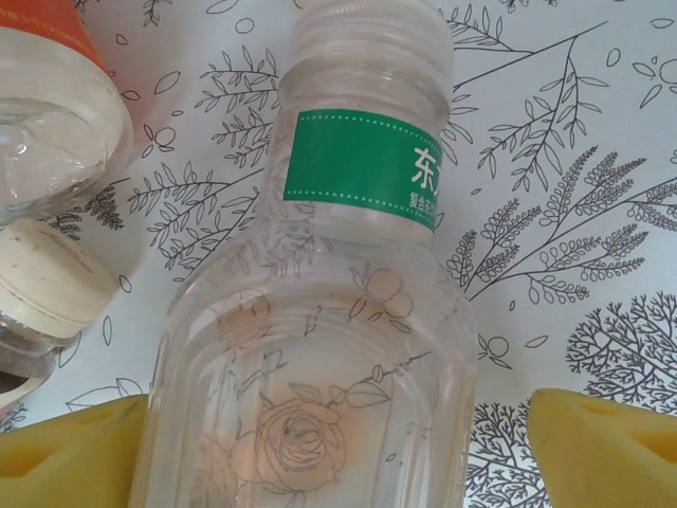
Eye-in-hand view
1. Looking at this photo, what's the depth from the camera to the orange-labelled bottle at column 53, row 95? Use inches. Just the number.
3.7
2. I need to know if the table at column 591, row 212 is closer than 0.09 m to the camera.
nope
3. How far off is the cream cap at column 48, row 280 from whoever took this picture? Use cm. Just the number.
10.1
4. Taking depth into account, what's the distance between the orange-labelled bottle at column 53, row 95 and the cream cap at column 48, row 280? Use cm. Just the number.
4.4
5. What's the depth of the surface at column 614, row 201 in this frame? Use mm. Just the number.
119
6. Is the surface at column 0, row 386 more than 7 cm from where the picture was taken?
yep
